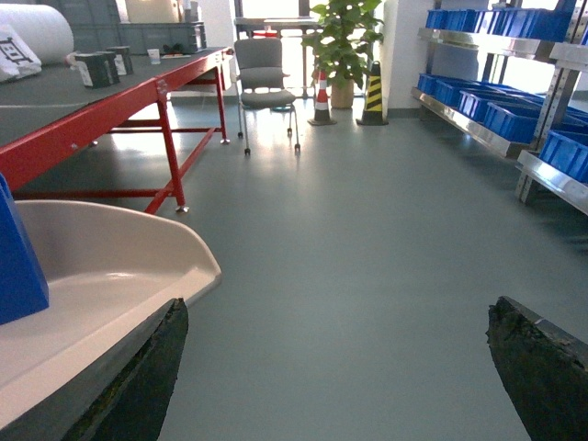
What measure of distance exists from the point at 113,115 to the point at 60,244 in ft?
4.756

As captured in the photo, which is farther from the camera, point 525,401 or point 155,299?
point 155,299

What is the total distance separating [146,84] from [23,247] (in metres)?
1.825

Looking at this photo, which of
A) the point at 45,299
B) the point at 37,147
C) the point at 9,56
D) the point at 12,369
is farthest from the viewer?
the point at 9,56

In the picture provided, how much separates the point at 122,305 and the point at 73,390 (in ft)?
0.565

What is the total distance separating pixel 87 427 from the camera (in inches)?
2.39

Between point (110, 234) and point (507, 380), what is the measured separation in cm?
24.7

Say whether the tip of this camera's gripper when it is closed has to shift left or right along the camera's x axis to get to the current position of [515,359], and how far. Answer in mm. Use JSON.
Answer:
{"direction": "right", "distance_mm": 41}

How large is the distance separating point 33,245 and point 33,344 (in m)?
0.076

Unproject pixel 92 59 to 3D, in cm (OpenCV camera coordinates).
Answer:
(-90.0, -72.5, 157.2)

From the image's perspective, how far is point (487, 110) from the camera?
8.648 ft

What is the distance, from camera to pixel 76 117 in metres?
1.256

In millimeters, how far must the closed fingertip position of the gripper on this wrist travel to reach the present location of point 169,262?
173

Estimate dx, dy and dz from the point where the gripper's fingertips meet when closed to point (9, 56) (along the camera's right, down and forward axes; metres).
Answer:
(-1.502, -0.898, 1.772)

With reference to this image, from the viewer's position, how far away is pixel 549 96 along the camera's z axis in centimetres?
203.0

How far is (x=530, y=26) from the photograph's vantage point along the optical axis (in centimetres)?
211.6

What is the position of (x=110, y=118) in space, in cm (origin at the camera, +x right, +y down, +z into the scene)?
(-76.5, -43.5, 146.8)

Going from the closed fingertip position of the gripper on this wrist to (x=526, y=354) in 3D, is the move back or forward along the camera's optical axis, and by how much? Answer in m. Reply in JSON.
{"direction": "back", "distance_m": 0.020}

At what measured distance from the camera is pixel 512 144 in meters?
2.287

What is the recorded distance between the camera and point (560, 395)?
73mm

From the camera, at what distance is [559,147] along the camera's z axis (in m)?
1.811

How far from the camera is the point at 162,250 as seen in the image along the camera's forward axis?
0.247 m

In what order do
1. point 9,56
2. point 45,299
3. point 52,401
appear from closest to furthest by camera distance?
point 52,401 < point 45,299 < point 9,56

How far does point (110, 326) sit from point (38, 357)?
0.147ft

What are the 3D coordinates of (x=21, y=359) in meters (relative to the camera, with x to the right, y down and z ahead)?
(-0.147, 0.070, 0.192)

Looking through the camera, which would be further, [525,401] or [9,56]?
[9,56]

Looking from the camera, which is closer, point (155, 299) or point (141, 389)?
point (141, 389)
